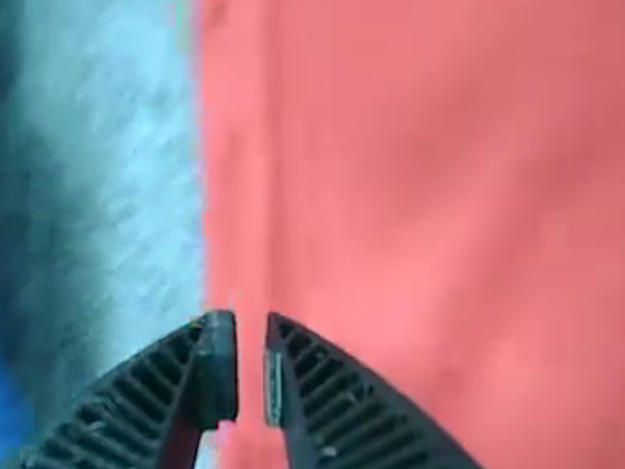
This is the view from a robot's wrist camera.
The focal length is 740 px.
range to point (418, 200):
17.8 cm
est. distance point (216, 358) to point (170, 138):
7.3 cm
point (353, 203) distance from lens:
17.7 cm
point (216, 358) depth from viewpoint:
11.6 cm
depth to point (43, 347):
18.3 cm
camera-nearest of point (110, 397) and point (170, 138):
Point (110, 397)
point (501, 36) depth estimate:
16.9 cm
